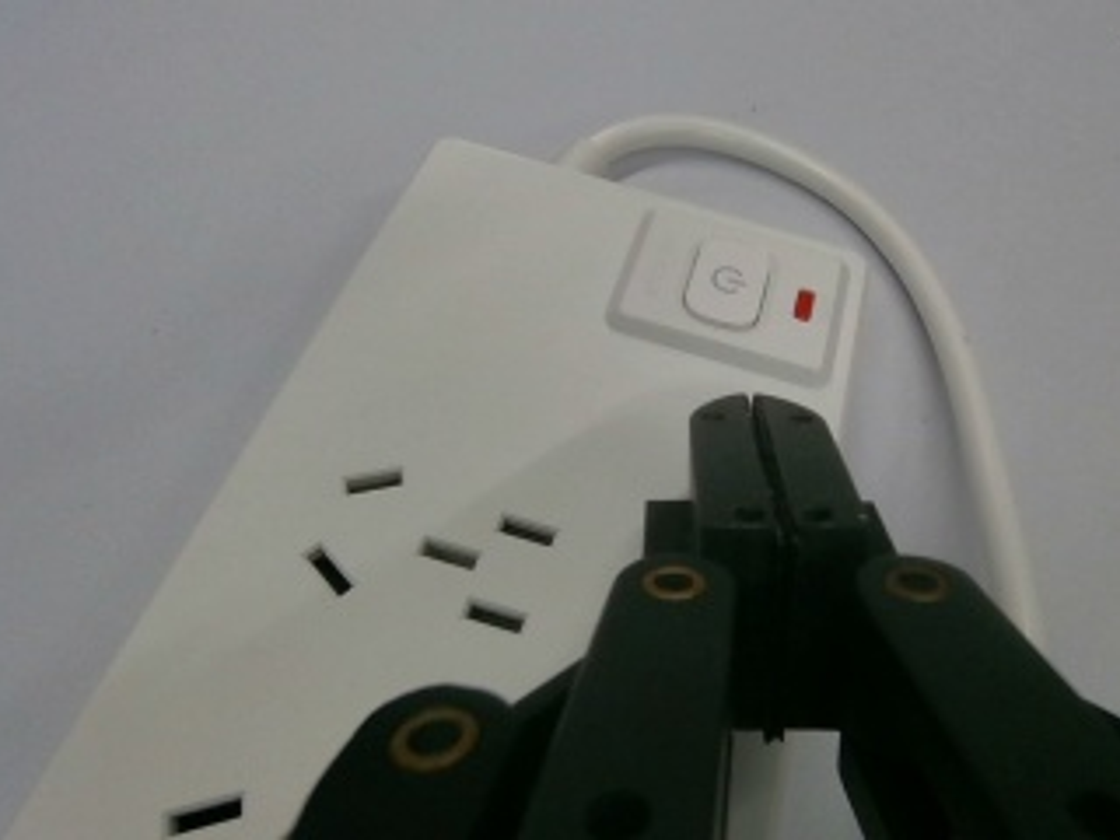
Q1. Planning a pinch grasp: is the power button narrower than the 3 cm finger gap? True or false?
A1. True

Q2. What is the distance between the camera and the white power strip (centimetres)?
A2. 12.7

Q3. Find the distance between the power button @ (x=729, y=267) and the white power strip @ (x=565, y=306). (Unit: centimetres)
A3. 3.0

